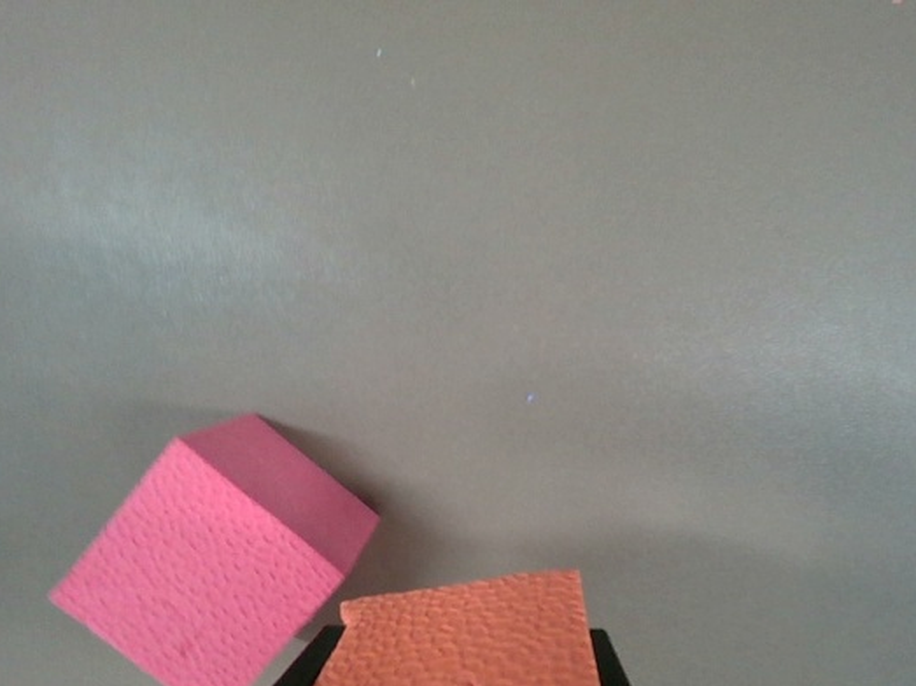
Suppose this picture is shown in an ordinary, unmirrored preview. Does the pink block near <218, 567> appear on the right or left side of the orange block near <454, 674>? left
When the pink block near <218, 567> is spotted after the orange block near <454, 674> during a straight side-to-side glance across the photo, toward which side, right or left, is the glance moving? left
